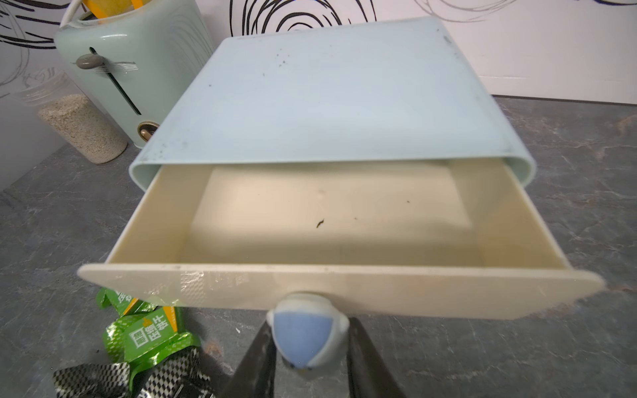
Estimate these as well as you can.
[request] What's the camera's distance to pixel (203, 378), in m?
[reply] ~0.179 meters
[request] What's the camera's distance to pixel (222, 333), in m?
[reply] ~0.208 meters
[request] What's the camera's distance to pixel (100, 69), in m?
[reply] ~0.263 meters
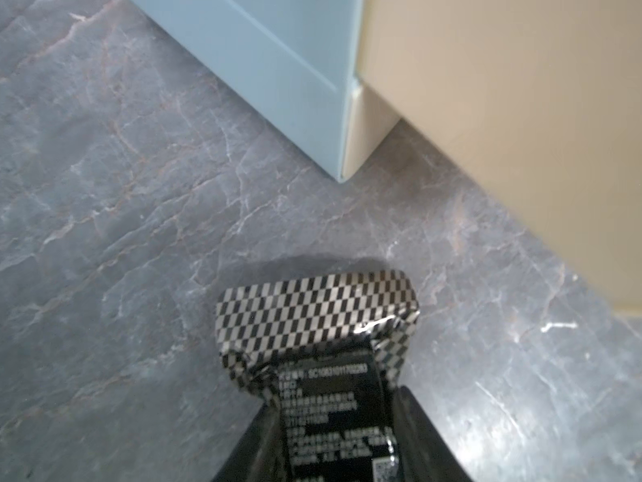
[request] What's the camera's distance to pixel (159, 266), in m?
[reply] ~0.112 meters
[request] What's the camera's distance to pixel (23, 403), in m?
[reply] ~0.104 meters
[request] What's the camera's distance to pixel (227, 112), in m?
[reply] ~0.125 meters
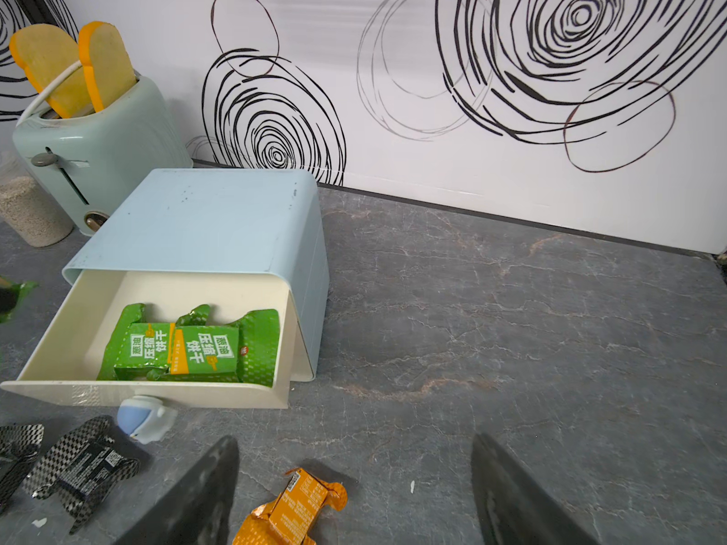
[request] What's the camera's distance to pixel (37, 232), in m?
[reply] ~0.461 meters
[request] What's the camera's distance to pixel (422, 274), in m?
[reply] ~0.429 meters
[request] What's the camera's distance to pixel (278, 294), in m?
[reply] ~0.263 meters
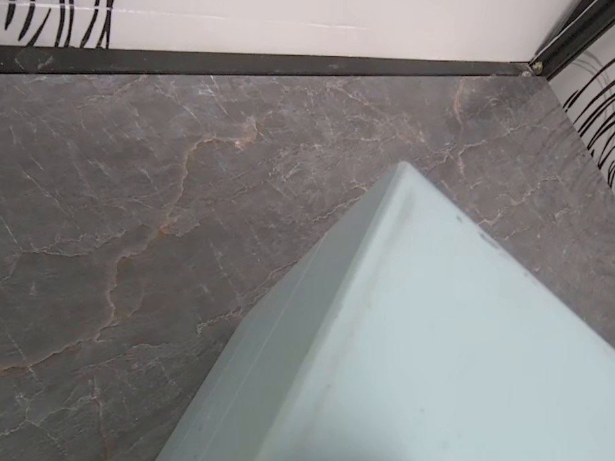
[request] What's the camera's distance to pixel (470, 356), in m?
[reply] ~0.130 meters
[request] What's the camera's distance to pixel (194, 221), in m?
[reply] ~0.303 meters
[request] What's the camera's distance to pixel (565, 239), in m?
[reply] ~0.518 meters
